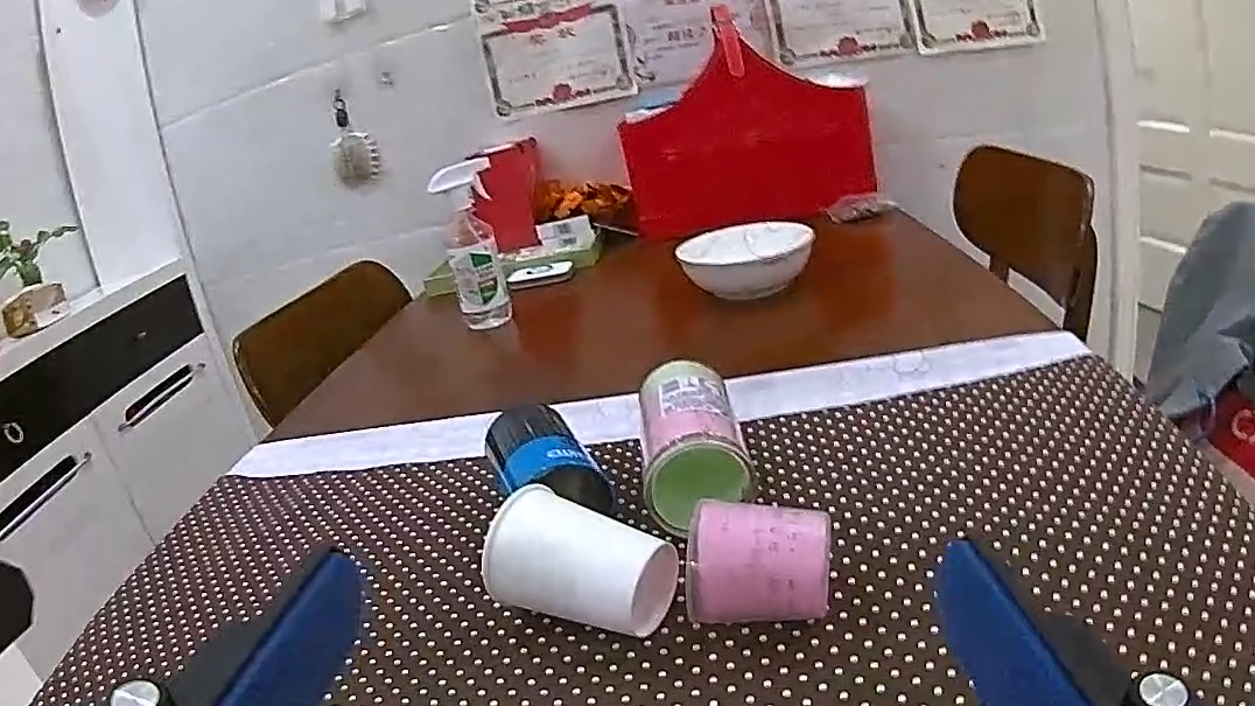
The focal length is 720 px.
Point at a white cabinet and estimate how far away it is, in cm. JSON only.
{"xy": [50, 393], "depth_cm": 101.7}
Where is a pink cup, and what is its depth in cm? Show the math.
Location: (758, 563)
Edge pixels: (689, 561), (830, 567)
Apparent size = √((830 - 689)² + (567 - 561)²) = 141 px
Physical size ≈ 6.9 cm
Distance from the camera = focal length × physical size / apparent size = 720 × 6.9 / 141 = 35.2 cm
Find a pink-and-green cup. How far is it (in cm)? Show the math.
Location: (694, 446)
Edge pixels: (644, 461), (739, 429)
Apparent size = √((739 - 644)² + (461 - 429)²) = 100 px
Physical size ≈ 6.2 cm
Distance from the camera = focal length × physical size / apparent size = 720 × 6.2 / 100 = 44.6 cm
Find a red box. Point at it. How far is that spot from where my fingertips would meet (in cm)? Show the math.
Where the fingertips would meet: pixel (655, 543), depth ≈ 12.9 cm
Red box: pixel (744, 148), depth ≈ 115.5 cm
Ahead = object depth - fingertip depth = 115.5 - 12.9 = 102.6 cm
Right of the fingertips ≈ 15.6 cm
Down from the fingertips ≈ -35.9 cm
Total distance = √(ahead² + right² + down²) = √(102.6² + 15.6² + (-35.9)²) = 109.8 cm
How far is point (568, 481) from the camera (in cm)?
43.8
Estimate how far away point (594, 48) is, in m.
1.30
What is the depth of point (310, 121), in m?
1.37
